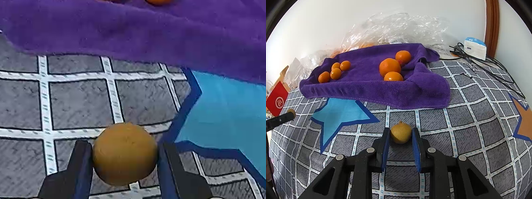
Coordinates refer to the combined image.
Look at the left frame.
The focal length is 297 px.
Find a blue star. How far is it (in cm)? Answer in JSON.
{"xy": [244, 125], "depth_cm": 20.0}
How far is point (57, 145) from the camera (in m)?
0.15
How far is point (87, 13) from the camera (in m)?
0.17
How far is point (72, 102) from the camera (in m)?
0.17
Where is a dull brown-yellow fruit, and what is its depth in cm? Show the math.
Location: (124, 160)
Endpoints: (92, 154), (157, 154)
Apparent size = 157 - 92 = 65 px
Actual size ~ 2.6 cm
Distance from the camera = focal length * actual size / apparent size = 297 * 2.6 / 65 = 11.9 cm
